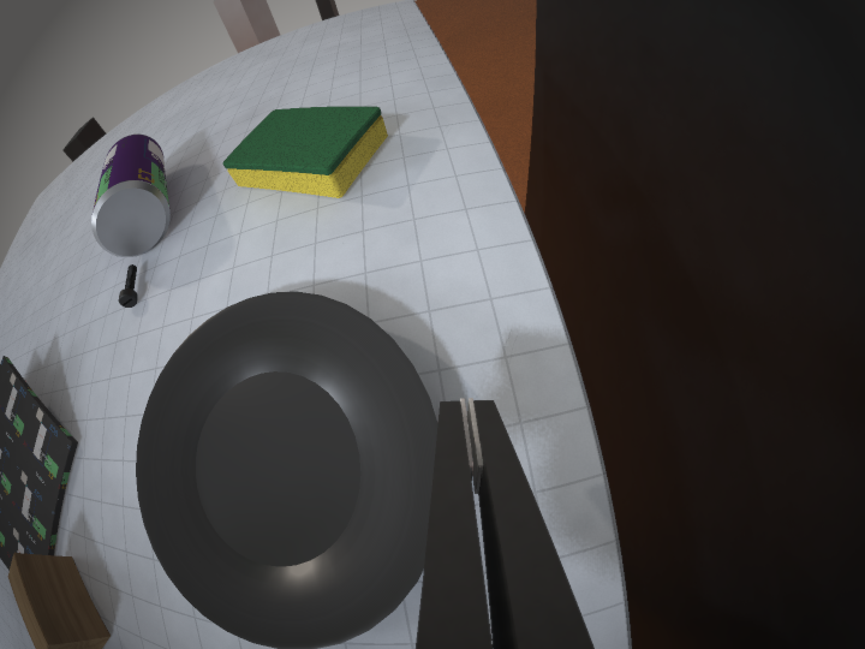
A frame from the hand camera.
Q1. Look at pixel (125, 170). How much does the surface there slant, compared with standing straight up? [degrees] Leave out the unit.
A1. 59

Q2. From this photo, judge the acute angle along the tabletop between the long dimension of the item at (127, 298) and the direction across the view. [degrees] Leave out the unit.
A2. 67

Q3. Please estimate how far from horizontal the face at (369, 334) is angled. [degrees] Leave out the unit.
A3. 18

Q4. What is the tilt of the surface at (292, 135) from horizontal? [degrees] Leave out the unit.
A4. 0

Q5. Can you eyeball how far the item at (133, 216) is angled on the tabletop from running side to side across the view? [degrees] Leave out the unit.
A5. 53

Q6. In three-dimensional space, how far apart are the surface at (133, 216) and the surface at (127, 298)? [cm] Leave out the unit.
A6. 6.0

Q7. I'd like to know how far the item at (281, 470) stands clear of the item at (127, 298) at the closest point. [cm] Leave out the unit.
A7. 9.2

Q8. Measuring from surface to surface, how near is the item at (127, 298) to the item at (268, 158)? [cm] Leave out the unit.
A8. 10.2

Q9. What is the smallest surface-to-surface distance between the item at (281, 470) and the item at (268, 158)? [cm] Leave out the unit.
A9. 7.3

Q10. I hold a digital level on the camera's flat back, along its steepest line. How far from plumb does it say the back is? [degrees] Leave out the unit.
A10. 64

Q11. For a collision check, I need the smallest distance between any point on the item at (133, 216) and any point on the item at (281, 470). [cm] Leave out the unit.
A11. 12.6

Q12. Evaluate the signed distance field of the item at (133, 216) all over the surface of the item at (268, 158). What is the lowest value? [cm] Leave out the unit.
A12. 5.2

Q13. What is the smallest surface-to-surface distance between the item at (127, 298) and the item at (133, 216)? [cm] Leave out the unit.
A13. 0.9

